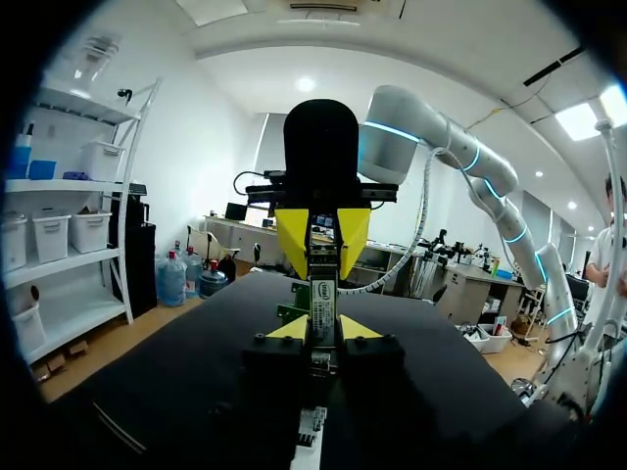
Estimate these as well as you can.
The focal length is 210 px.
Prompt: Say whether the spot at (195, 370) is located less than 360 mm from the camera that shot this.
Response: Yep

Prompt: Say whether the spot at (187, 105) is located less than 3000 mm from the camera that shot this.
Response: Yep

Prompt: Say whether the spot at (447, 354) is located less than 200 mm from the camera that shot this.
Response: Nope

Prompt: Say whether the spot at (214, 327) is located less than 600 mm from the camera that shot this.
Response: Yep

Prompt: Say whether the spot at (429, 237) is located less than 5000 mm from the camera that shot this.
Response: Yep

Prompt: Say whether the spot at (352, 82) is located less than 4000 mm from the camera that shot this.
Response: Yep

